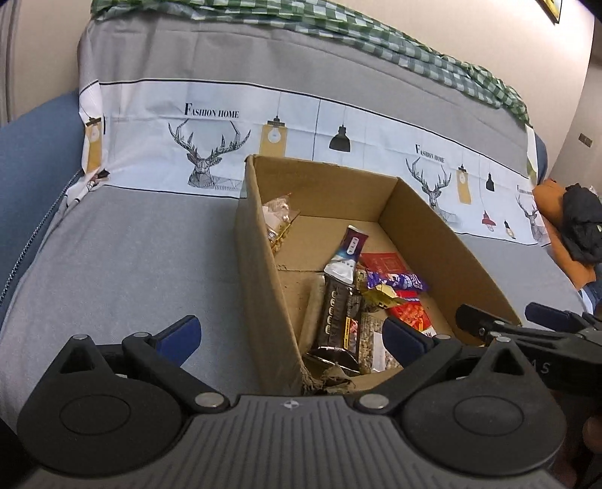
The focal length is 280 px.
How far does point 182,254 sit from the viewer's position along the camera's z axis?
1.273ft

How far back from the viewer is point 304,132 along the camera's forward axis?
63.0 centimetres

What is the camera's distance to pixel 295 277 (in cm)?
38.6

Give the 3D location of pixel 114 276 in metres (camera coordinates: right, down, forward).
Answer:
(-0.239, 0.032, 0.320)

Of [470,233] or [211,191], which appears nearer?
[211,191]

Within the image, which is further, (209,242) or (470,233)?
(470,233)

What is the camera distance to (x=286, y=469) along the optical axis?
0.132 feet

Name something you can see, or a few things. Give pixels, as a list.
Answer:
- dark bar (338, 312)

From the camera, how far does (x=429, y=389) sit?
0.060 meters

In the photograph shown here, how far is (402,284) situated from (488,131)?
33.10 inches

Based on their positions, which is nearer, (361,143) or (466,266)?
(466,266)

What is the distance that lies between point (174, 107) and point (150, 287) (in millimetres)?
439

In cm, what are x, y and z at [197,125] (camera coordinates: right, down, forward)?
(-21.9, -29.2, 56.7)

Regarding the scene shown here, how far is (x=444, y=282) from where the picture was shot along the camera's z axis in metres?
0.390

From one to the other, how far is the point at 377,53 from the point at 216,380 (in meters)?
0.803

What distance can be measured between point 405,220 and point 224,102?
46.5 centimetres

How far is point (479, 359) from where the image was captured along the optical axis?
0.244ft

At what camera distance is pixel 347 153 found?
67.1cm
